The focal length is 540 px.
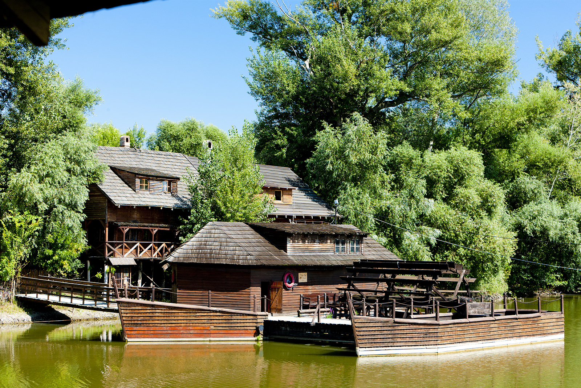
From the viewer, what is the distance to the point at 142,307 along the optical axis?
22.5 metres

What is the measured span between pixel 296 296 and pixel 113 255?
441 inches

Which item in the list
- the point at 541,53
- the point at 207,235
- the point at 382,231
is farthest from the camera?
the point at 541,53

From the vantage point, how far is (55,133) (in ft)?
101

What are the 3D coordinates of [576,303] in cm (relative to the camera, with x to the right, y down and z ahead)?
(2038, 780, 3878)

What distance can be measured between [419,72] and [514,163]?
1085cm

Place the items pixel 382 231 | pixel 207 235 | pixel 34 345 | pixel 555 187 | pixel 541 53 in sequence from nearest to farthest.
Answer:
pixel 34 345
pixel 207 235
pixel 382 231
pixel 555 187
pixel 541 53

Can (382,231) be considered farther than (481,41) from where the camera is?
No

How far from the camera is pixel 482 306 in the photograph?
23.5 metres

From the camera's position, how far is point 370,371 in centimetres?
1869

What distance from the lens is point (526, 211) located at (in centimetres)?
4112

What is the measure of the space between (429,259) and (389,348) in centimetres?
1619

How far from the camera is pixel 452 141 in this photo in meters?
46.1

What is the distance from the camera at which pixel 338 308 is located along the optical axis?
26234mm

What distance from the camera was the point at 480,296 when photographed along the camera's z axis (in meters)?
26.4

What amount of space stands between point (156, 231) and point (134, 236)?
4.47 feet

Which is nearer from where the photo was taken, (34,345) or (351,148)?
(34,345)

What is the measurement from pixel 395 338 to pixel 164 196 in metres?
18.3

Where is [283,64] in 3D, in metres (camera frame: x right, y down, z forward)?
(-0.61, -11.16, 47.06)

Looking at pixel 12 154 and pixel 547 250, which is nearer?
pixel 12 154

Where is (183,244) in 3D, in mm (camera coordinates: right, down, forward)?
(-5228, 2458, 26656)

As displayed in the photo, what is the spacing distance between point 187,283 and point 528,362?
1488 cm

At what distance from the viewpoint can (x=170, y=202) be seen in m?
33.5
